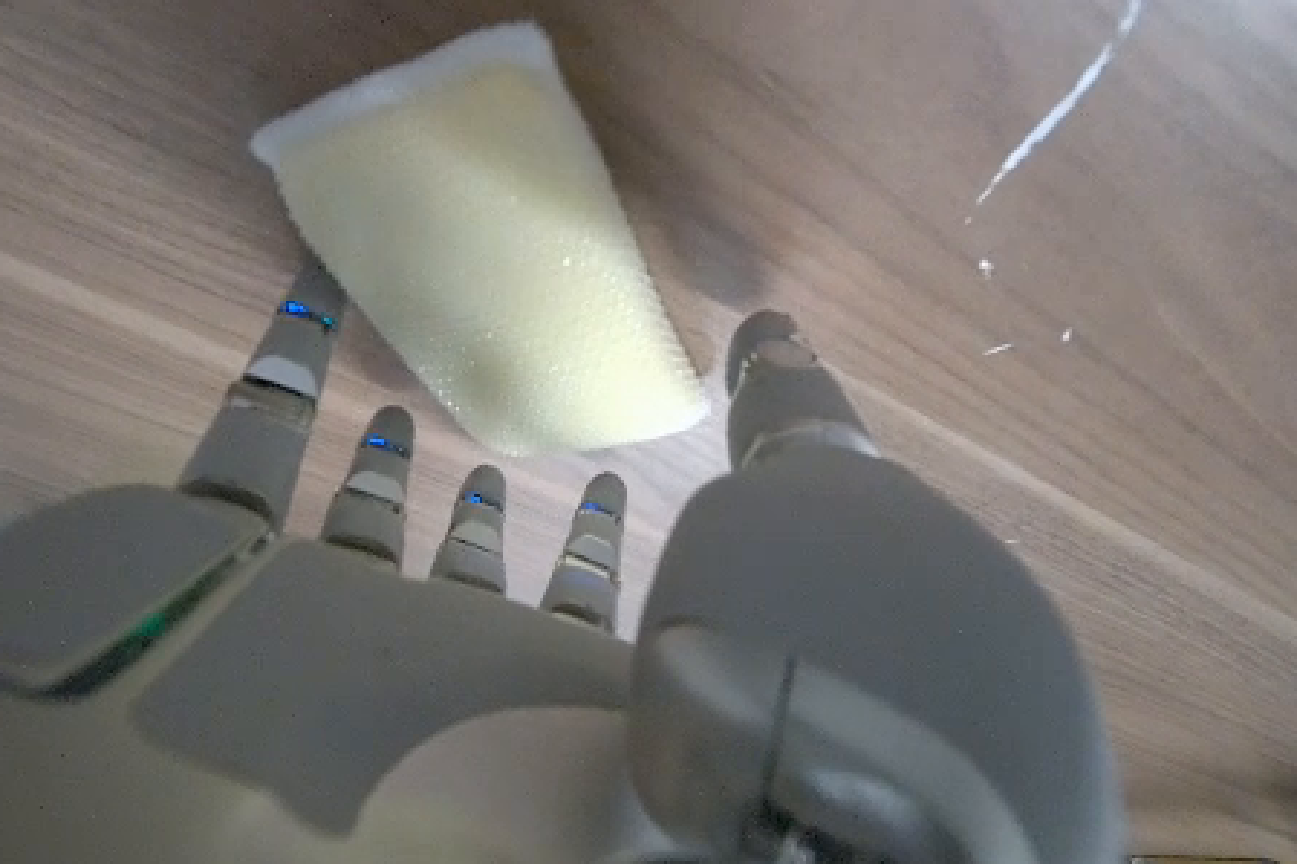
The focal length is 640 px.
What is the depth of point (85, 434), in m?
0.273
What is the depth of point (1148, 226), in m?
0.128
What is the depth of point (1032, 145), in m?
0.120
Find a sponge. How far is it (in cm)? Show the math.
Position in the image: (504, 241)
Edge pixels: (387, 68), (563, 448)
Size in pixels = √((563 - 387)² + (448 - 68)²) = 419 px
Actual size ≈ 10.1 cm
Distance = focal length · actual size / size in pixels = 640 · 10.1 / 419 = 15.4 cm
